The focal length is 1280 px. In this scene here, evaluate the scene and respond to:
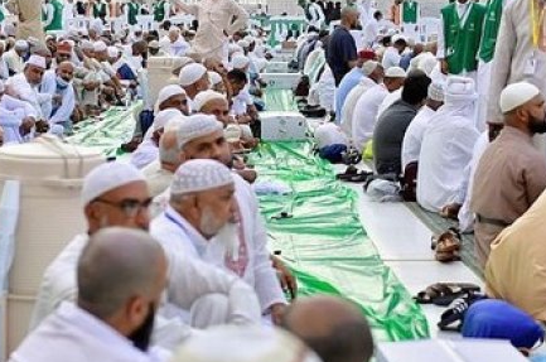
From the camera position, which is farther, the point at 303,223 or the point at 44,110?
the point at 44,110

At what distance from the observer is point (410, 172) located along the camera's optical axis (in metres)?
6.85

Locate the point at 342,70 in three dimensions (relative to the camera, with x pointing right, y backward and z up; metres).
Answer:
(0.62, -11.35, 0.98)

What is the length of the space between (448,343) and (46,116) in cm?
704

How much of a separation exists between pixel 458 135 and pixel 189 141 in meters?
2.52

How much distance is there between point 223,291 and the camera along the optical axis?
2.96 m

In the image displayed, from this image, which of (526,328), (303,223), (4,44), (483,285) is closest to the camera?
(526,328)

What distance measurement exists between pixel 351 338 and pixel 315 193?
5221 mm

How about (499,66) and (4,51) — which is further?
(4,51)

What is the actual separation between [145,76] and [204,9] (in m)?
0.71

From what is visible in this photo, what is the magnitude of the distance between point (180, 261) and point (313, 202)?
3923 millimetres

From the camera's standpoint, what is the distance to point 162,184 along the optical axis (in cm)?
431

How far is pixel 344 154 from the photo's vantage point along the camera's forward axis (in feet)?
27.7

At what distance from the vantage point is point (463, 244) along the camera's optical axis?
5711 millimetres

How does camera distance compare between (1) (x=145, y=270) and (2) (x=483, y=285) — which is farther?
(2) (x=483, y=285)

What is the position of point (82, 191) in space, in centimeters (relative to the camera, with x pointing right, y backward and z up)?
(-49, -330, -3)

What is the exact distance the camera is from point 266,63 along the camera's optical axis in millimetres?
16199

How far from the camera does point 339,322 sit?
1918 millimetres

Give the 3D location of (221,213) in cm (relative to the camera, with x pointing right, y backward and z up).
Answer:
(-13, -327, -8)

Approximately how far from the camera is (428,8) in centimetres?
2779

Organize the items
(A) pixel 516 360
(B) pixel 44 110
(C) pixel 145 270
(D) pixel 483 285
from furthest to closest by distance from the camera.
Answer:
(B) pixel 44 110, (D) pixel 483 285, (A) pixel 516 360, (C) pixel 145 270

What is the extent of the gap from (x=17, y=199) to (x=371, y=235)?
107 inches

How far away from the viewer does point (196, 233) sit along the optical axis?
328 centimetres
